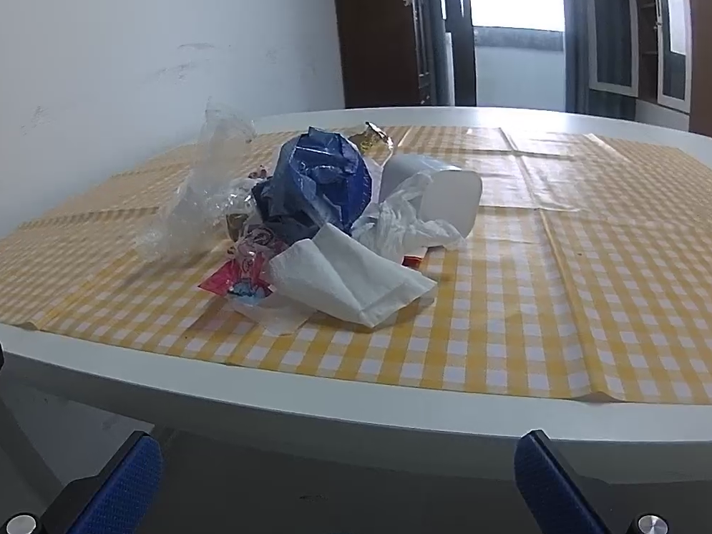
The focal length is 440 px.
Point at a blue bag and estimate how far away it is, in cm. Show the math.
Pixel: (318, 183)
Edges: (277, 163), (356, 218)
Size in the image = sqrt((356 - 277)^2 + (218 - 163)^2) = 96 px
Physical size ≈ 6.3 cm
Depth = focal length * physical size / size in the image = 440 * 6.3 / 96 = 28.9 cm
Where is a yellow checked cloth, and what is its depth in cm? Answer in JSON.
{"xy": [612, 267], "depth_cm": 28.8}
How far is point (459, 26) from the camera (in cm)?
284.3
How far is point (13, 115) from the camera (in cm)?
60.0
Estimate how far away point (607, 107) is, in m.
2.61
